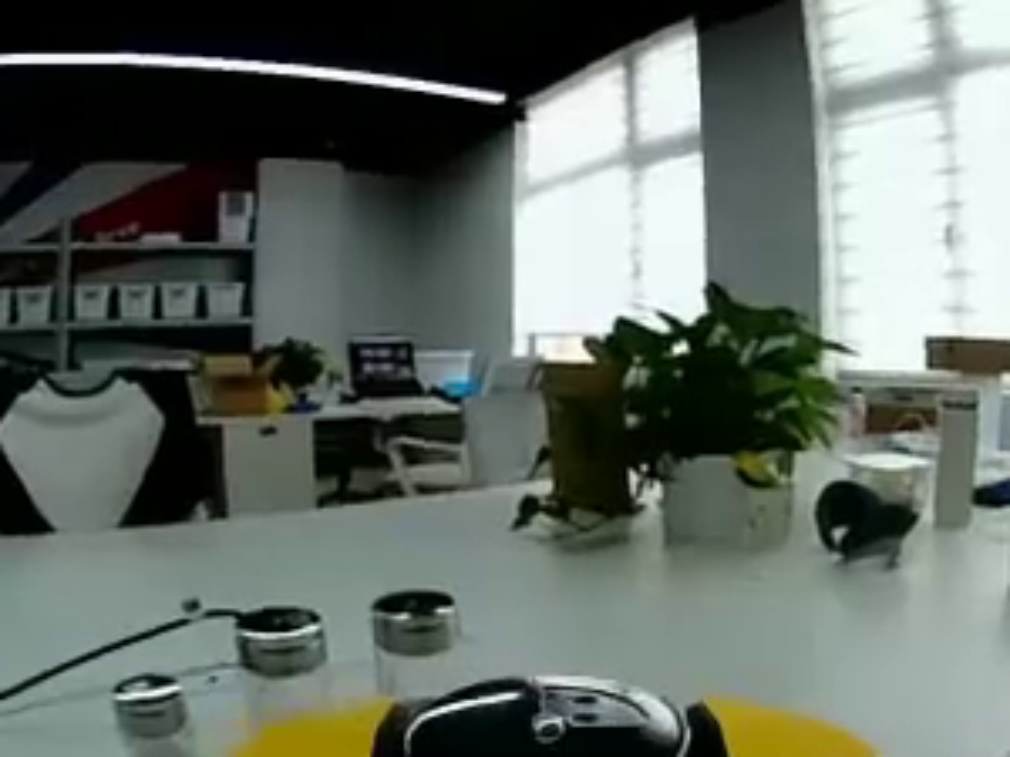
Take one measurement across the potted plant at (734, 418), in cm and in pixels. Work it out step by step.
Actual span: about 30.4 cm
Endpoints: (631, 453), (832, 386)
Apparent span = sqrt((832 - 631)^2 + (453 - 386)^2) = 212 px
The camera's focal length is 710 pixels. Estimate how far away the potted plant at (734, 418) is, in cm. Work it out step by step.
Depth = focal length * actual span / apparent span = 710 * 30.4 / 212 = 101.8 cm
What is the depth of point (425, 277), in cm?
556.8
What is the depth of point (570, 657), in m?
0.61
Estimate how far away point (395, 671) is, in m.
0.40
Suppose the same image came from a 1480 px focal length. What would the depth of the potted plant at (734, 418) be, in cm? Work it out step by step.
Depth = focal length * actual span / apparent span = 1480 * 30.4 / 212 = 212.2 cm
